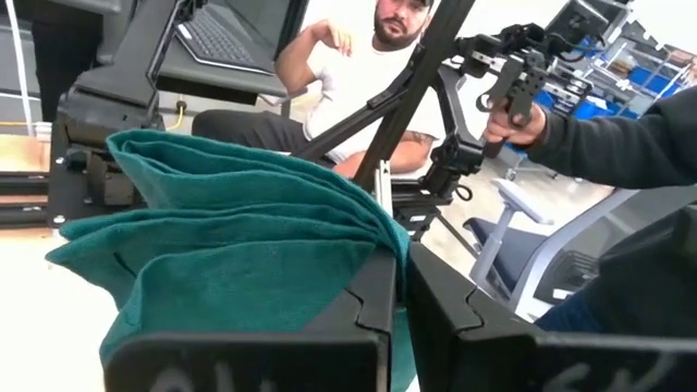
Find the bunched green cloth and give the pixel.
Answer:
(234,249)

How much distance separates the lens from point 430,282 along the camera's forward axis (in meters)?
0.076

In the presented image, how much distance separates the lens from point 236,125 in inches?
42.01

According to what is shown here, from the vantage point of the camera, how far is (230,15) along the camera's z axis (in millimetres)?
1017

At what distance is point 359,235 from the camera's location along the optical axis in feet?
0.365

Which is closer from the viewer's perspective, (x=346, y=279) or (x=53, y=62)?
(x=346, y=279)

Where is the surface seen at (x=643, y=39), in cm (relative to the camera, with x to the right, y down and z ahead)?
(251.6, -138.3, 301.7)

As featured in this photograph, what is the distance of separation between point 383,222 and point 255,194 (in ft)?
0.149

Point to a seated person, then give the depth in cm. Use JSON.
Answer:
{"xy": [365, 76], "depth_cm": 119.0}

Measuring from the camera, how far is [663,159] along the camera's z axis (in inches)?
21.40

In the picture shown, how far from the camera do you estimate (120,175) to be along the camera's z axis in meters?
0.385

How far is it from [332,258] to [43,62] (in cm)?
73.0

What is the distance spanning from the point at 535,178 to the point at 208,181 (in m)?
3.958

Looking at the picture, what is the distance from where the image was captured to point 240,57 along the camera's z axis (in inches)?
30.71

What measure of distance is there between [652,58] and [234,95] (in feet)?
12.380

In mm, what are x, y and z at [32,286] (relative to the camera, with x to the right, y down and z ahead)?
(-296, 81, 324)

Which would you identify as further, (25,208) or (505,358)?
(25,208)

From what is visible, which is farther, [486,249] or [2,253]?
[486,249]

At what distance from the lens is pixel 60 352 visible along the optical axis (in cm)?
29.3
